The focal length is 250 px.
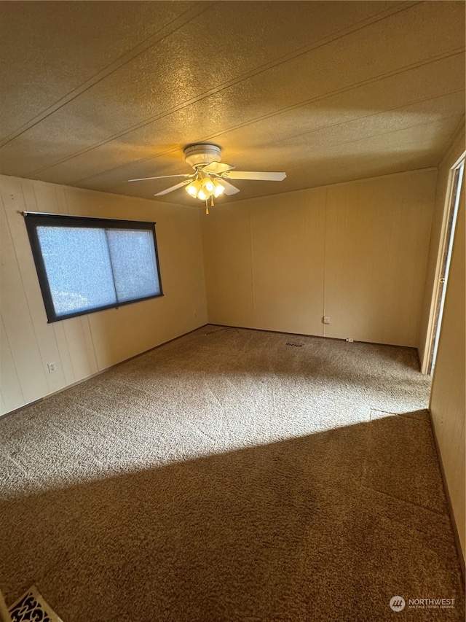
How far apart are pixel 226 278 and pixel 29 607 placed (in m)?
4.16

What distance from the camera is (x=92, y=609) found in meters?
1.09

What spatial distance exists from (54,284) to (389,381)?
12.4 feet

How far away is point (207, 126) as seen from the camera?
168cm

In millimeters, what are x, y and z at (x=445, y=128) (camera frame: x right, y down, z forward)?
(1601, -1368, 1904)

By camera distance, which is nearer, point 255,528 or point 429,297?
point 255,528

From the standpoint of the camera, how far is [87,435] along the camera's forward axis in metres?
2.18

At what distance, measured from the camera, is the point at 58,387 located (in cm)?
289

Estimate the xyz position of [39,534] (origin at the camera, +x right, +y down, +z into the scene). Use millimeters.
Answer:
(-1065, 1232, 1396)

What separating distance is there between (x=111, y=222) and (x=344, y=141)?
109 inches

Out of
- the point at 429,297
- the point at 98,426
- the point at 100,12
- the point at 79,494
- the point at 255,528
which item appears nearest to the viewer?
the point at 100,12

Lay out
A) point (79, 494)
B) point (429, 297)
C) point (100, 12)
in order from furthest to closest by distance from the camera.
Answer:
point (429, 297), point (79, 494), point (100, 12)

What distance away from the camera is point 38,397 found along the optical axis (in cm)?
272

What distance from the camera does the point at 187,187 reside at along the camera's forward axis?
2.21m

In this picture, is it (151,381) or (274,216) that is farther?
(274,216)

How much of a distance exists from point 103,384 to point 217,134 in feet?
9.33

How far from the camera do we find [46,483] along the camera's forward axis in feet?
5.63

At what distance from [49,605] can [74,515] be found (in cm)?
42

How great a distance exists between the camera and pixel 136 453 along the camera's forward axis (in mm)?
1943

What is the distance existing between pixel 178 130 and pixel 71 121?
25.0 inches

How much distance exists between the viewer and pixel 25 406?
2.62 metres

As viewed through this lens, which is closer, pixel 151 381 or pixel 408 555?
pixel 408 555

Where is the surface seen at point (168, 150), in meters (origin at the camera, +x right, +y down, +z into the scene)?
(-0.52, -1.30, 2.06)
